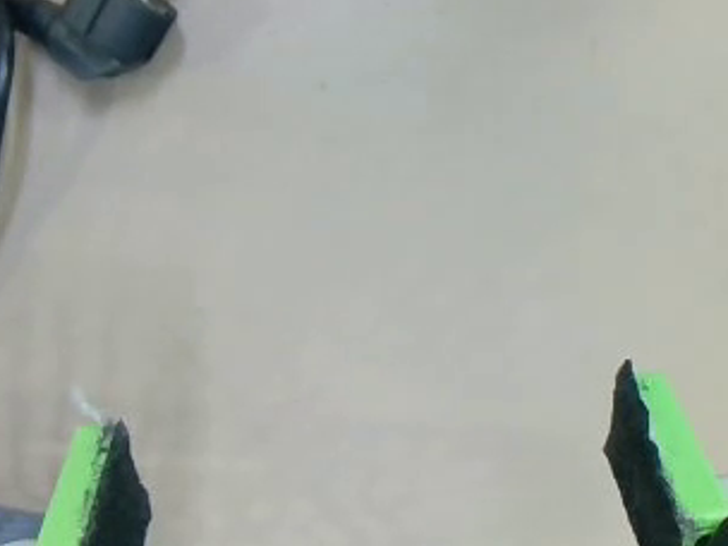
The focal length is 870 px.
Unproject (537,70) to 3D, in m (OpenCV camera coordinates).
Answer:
(0.063, -0.073, 0.305)

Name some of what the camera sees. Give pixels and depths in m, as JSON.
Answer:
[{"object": "loose plugged coil", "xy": [89, 32], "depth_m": 0.276}]

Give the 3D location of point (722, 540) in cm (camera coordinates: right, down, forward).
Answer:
(4.2, 3.2, 9.5)

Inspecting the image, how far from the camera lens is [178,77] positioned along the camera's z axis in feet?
0.990

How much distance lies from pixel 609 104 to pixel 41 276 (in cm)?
21.6

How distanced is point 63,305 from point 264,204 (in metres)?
0.081

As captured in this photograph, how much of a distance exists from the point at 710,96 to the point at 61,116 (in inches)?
9.54

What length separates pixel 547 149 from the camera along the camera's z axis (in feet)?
0.999

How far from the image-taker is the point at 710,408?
0.994 ft

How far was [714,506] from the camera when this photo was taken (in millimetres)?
103

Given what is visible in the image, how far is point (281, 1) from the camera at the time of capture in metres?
0.303

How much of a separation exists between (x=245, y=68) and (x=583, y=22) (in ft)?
0.412

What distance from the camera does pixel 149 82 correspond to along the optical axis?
0.302 m

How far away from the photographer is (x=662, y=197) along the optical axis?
305 millimetres

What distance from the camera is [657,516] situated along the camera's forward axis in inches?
4.51
